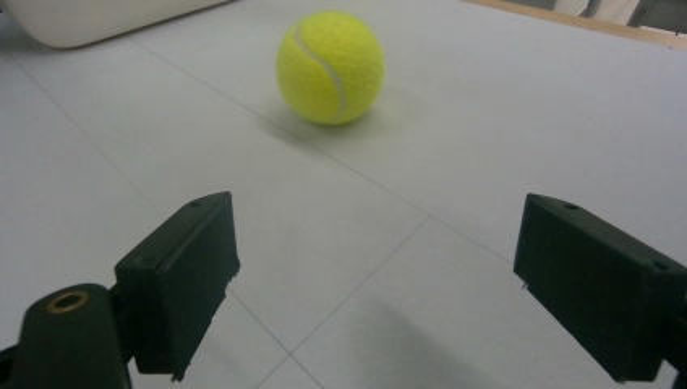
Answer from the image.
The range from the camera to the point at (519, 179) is 19.4 cm.
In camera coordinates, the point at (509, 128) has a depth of 22.7 cm.
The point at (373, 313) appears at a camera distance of 14.1 cm.
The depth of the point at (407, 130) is 22.9 cm.
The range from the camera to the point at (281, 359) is 12.9 cm.
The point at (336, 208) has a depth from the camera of 18.2 cm.
